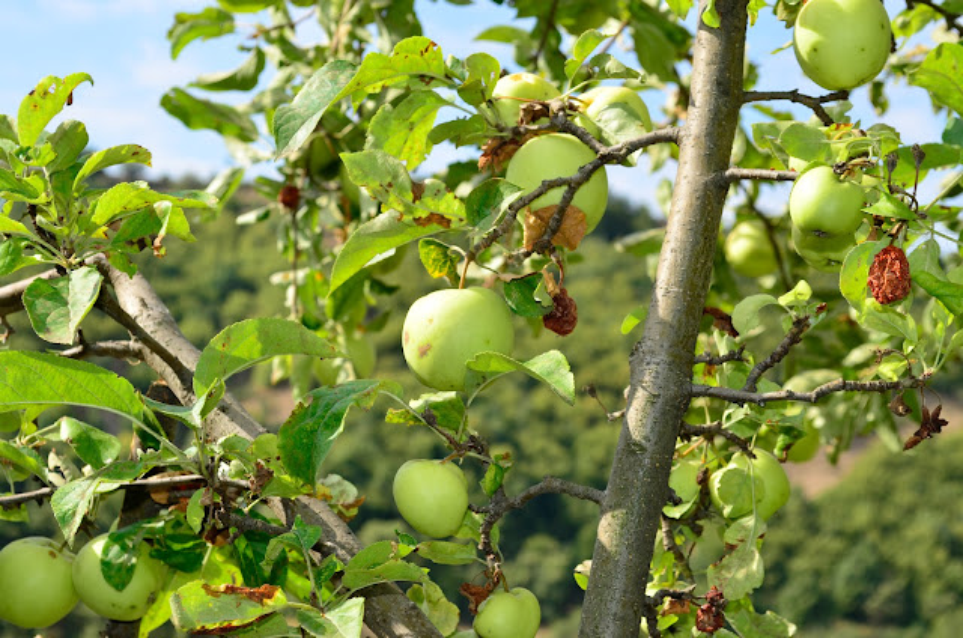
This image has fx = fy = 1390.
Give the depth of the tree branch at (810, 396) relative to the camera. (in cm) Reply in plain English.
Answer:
The tree branch at (810, 396) sits 78.5 centimetres from the camera.
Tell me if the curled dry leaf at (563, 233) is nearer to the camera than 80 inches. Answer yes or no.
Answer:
Yes
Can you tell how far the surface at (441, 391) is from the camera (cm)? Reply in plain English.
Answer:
The surface at (441, 391) lies at roughly 86.1 centimetres from the camera.
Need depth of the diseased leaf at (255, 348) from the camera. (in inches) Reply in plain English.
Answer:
The range from the camera to the diseased leaf at (255, 348) is 31.8 inches.
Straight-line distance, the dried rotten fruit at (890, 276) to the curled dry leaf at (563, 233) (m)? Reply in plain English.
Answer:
The vector from the dried rotten fruit at (890, 276) to the curled dry leaf at (563, 233) has a length of 0.201 metres.
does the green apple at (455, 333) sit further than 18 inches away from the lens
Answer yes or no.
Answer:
Yes
